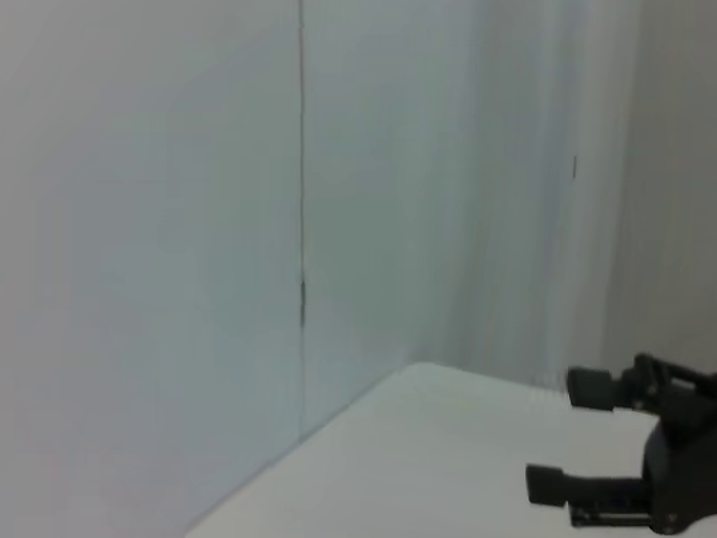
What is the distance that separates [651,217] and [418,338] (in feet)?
2.895

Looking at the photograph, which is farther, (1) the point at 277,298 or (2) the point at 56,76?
(1) the point at 277,298

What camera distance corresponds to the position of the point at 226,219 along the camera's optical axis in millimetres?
539

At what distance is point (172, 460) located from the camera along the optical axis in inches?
21.15

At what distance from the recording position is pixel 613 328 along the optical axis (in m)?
1.629

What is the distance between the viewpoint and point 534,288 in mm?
1183

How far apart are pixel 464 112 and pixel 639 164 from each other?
2.700ft

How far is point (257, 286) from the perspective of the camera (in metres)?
0.585

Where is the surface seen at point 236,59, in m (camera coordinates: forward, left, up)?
(0.519, 0.078, 0.134)

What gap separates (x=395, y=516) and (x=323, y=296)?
0.184 metres

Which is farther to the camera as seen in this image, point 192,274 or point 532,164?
point 532,164

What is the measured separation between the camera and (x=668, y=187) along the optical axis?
5.085 ft

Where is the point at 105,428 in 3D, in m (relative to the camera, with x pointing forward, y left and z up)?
(0.477, 0.148, -0.094)

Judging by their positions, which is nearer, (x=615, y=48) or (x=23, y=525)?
(x=23, y=525)

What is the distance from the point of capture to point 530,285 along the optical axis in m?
1.167

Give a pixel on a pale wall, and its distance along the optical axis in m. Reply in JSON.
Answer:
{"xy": [131, 209], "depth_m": 0.462}

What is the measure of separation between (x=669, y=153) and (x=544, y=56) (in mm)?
610

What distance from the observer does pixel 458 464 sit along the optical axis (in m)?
0.668
